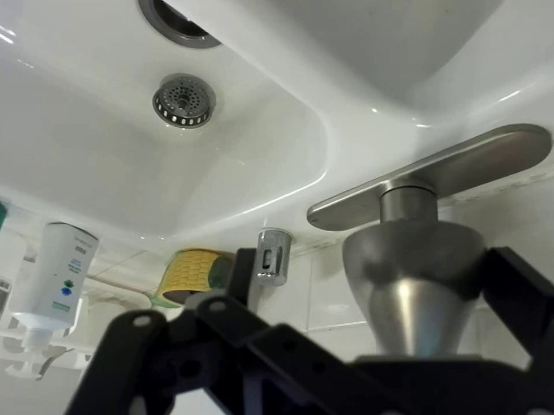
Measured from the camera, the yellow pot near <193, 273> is 0.59 meters away.
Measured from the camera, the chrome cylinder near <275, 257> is 0.52 meters away.
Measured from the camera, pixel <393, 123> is 0.36 meters away.
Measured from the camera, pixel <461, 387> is 0.09 meters away.
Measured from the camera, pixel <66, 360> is 1.03 meters away.
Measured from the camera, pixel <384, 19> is 0.40 meters away.
